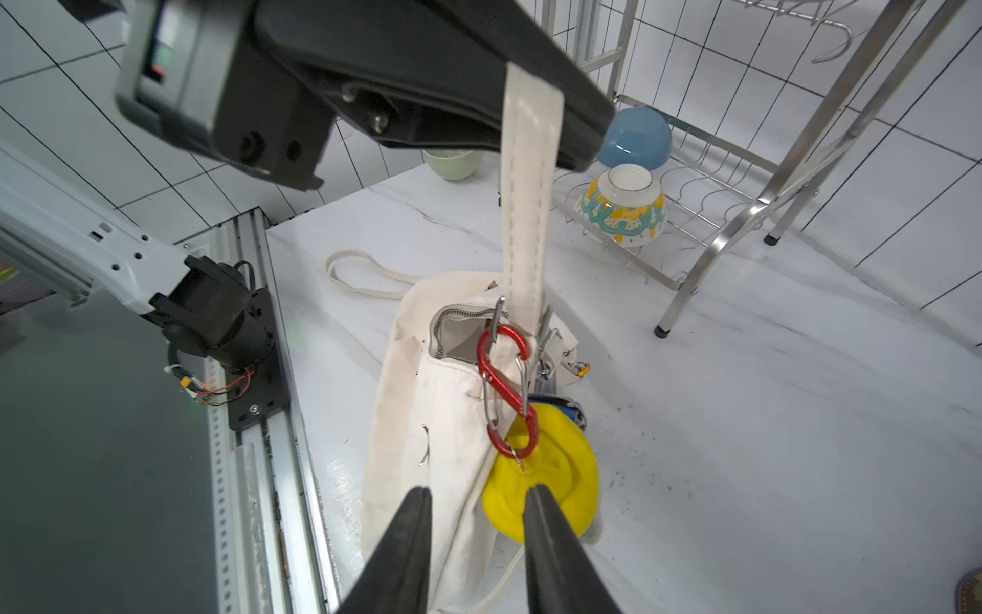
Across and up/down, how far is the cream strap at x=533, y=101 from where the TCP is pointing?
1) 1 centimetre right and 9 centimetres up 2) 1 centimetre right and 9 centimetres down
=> 1
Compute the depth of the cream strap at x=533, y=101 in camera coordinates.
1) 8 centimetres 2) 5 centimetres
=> 1
